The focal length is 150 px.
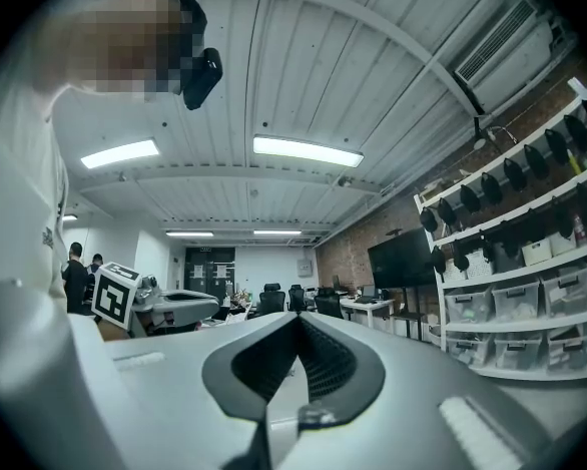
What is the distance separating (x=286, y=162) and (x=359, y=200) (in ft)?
6.471

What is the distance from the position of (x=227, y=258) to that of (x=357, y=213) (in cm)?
430.7

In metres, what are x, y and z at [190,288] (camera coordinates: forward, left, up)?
(4.577, 3.605, -1.840)

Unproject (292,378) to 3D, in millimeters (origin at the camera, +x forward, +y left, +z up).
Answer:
(1458, 22, -1787)

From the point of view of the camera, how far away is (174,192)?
2.377m

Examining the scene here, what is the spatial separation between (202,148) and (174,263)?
4.213 m

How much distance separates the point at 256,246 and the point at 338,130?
14.530 feet

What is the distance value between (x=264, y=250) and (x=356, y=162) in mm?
4297

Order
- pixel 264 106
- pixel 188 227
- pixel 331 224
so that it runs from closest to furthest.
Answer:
pixel 264 106 < pixel 188 227 < pixel 331 224

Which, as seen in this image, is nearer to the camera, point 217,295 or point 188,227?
point 188,227

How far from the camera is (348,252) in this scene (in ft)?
12.097

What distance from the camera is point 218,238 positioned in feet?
14.273

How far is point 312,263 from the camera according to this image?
5301mm

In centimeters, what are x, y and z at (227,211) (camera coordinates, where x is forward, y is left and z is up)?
(333.7, 151.7, 53.5)

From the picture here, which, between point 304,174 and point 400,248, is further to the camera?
point 304,174

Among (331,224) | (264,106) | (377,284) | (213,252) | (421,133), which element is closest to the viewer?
(264,106)

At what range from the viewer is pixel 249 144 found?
1671 millimetres

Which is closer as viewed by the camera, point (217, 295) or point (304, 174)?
point (304, 174)

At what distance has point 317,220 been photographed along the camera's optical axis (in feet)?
13.792

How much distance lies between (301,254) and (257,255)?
152.9cm

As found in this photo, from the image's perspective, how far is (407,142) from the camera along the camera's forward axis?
157.4 centimetres

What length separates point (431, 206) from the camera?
1.175 metres

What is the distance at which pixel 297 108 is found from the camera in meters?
1.261
